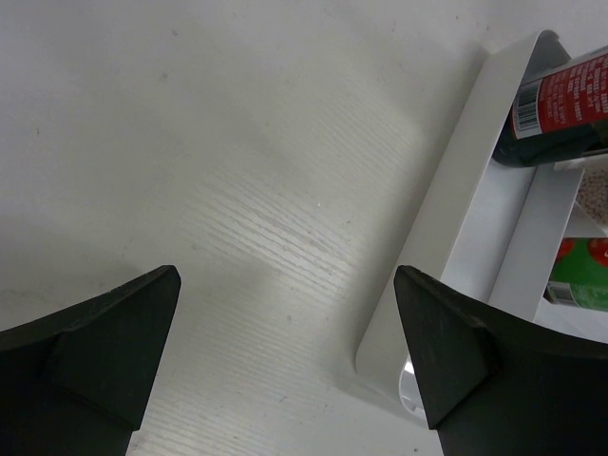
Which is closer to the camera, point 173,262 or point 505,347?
point 505,347

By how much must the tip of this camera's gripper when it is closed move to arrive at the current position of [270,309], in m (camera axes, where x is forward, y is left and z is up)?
(0.058, 0.010, -0.026)

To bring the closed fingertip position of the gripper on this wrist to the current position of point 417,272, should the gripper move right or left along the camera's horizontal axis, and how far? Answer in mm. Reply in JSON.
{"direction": "right", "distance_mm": 48}

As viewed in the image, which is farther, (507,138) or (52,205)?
(507,138)

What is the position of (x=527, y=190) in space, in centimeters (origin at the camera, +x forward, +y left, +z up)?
(29.9, -18.8, 3.5)

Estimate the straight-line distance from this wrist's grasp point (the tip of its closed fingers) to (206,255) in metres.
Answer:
0.061

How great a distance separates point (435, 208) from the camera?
238 mm

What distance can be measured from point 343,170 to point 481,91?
12.7 centimetres

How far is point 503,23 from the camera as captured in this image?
29.6cm

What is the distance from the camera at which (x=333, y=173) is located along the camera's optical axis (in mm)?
226

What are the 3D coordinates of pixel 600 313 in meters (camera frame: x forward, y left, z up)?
(0.341, -0.283, -0.075)

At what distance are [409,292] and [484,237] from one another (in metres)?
0.178

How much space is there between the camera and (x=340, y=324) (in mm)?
226

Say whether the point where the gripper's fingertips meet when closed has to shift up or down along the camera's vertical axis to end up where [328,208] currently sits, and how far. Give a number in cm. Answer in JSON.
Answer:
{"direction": "up", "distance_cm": 3.2}

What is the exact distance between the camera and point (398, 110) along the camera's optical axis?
24.8 cm

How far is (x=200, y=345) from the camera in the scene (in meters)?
0.191

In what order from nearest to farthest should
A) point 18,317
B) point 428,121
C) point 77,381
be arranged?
point 77,381 < point 18,317 < point 428,121

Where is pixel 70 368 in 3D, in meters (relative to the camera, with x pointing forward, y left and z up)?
(0.082, 0.051, -0.030)

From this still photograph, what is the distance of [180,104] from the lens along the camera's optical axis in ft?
0.619

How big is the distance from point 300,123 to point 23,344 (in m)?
0.178

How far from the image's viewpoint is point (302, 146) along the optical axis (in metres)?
0.218

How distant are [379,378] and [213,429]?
0.306 ft

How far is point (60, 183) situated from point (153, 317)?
3.42 inches

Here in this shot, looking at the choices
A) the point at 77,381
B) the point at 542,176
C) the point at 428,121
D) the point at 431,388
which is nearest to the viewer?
the point at 77,381

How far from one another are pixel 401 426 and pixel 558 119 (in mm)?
221

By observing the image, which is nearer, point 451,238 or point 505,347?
point 505,347

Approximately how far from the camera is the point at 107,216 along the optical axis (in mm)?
174
